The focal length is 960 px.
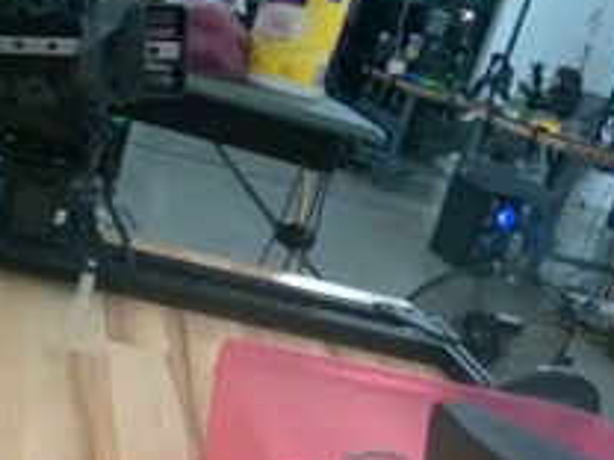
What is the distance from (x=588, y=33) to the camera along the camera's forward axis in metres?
5.625

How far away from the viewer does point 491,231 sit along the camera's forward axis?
5.033 metres

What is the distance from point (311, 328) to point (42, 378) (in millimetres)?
293

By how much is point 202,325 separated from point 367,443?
20.6 cm

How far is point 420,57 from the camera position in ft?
18.566

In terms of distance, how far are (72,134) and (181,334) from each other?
0.559ft

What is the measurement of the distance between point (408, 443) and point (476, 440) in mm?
497

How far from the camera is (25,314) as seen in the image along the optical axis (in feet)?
2.115

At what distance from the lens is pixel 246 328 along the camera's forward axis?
77.3 centimetres

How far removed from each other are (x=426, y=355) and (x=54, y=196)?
1.106 ft

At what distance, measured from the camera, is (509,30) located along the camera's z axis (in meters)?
5.691

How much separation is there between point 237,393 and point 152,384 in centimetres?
12.9

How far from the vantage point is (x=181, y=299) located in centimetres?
76.3

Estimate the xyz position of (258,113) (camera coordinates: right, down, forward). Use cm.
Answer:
(-5.7, -12.7, 106.7)

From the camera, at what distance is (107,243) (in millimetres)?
799

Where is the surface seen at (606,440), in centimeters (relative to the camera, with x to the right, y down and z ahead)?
(17.3, 12.6, 59.9)

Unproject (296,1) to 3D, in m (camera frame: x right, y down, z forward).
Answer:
(-0.018, -0.271, 1.170)

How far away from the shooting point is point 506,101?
5.583 m
